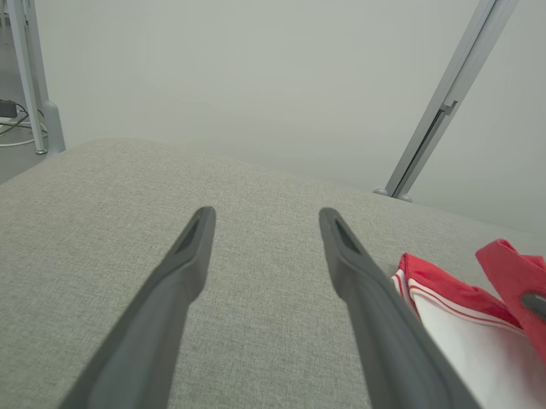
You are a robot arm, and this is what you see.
Q1. Estimate the real-world distance between the white panel at 471,352 and the surface at 229,281. (in centimetres)
A1. 21.4 cm

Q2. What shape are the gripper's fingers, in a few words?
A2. Long and tapered, with rounded tips

Q3. Report the depth value at the surface at 325,83. (in centimetres)
A3. 64.6 cm

Q4. What's the distance to the white panel at 471,352 from the camera position (centimetres)?
A4. 22.9 cm

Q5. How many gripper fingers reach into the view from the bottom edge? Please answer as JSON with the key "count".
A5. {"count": 2}

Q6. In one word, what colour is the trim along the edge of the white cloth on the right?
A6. Red

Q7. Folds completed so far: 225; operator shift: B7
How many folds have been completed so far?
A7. So far, 225 folds have been completed.

